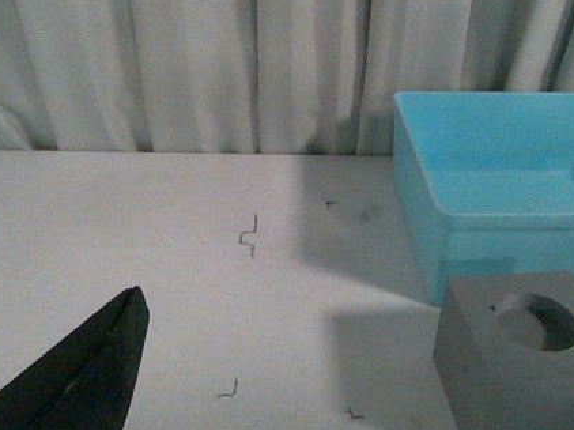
Query: The round-recess cube at (x=525, y=384) — how much sideways and how much up or down to line up? I need it in metres.
Result: Right 0.112 m, down 0.178 m.
Query: camera to the round-recess cube at (x=525, y=384) distance pls
I need it in metres.
Result: 0.299 m.
